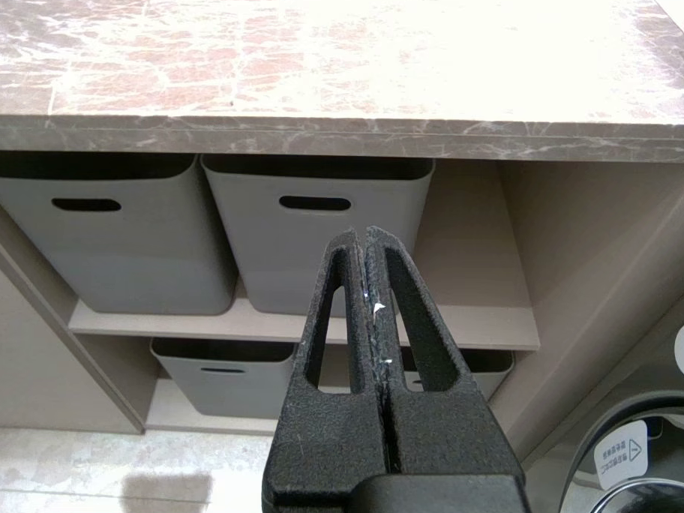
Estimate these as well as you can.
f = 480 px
From this vantage point, how far off is the spot at pixel (246, 432)? Give it in centimeters. 106.9 cm
How much more distant from the viewpoint is the spot at pixel (77, 336) than the spot at pixel (187, 16)? Give it in centimeters. 28.3 cm
Depth reading at the spot at pixel (421, 85)? Give it in centimeters. 40.2 cm
What's the z-distance of the spot at pixel (458, 130) from the camera? Give it in centimeters. 38.1 cm
distance camera the spot at pixel (278, 56)
Give it in centimeters. 43.0 cm
How much is the distance from the spot at pixel (278, 56) to the spot at pixel (421, 85)? Give it in centimeters. 13.1 cm
I'd like the distance from the camera to the spot at pixel (661, 460). Give it in centimeters. 45.3 cm
